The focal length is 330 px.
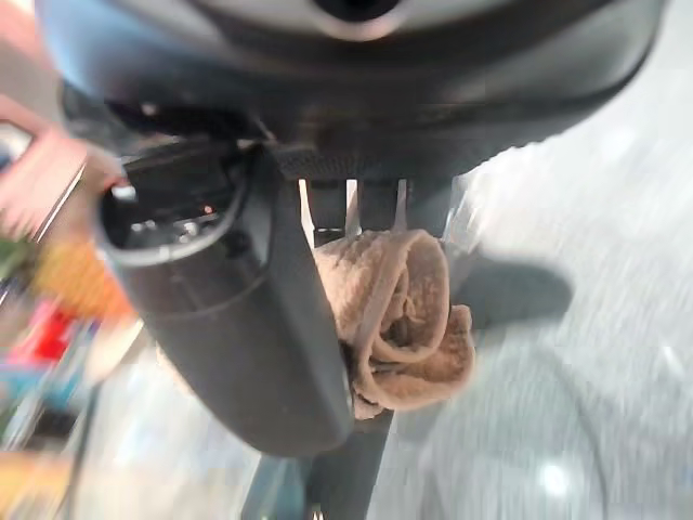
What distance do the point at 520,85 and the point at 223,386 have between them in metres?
0.079

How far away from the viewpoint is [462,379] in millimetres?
101

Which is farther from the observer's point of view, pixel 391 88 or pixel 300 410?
pixel 300 410

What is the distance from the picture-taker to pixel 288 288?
0.214 feet

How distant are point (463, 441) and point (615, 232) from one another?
0.360m

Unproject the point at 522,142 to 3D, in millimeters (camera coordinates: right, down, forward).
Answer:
(34, -24, 64)

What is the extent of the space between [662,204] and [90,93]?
601 millimetres

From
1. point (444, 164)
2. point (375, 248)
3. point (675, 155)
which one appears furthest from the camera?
point (675, 155)

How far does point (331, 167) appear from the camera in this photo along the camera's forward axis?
71 millimetres

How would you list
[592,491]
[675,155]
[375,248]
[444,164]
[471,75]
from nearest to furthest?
[471,75]
[444,164]
[375,248]
[592,491]
[675,155]

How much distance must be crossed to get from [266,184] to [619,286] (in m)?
0.524

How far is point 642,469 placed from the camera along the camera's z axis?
345 mm

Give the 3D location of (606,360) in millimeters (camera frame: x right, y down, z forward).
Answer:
(321, 113, 406)

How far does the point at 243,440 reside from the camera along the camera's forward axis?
3.50 inches

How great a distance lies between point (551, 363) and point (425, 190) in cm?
45.1

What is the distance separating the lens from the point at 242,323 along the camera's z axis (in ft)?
0.206

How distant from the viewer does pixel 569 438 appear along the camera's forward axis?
0.395m

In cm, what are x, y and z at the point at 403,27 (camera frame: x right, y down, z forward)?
(0.7, -3.0, 4.2)

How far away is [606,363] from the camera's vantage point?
40.5 cm

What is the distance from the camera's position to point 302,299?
0.070 m

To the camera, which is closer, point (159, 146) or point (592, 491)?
point (159, 146)

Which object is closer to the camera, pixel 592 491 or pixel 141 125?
pixel 141 125
